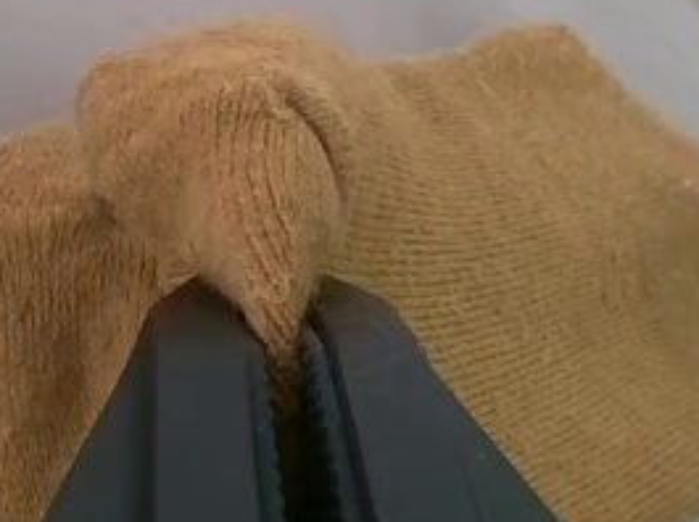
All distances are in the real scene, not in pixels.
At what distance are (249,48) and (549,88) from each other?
9.0cm

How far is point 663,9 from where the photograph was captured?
36.3cm

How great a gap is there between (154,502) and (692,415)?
0.13m

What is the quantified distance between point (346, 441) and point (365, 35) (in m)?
0.17

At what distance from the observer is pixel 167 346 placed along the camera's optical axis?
76mm

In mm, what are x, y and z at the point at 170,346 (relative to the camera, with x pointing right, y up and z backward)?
(-13, -6, -76)

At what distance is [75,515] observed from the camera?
6.4cm

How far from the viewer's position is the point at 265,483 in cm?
6.8

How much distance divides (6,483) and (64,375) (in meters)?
0.01

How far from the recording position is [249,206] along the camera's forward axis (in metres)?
0.09

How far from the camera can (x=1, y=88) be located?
150 mm

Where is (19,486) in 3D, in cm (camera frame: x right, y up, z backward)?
(-3.5, -2.4, -10.7)

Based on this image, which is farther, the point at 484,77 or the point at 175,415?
the point at 484,77

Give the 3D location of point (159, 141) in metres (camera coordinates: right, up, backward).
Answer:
(-0.017, 0.011, -0.094)

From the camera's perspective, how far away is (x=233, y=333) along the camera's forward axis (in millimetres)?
79

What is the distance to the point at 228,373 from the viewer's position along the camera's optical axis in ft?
0.24

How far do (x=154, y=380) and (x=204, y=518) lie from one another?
12mm

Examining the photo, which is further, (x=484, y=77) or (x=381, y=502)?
(x=484, y=77)

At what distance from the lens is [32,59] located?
0.513 ft
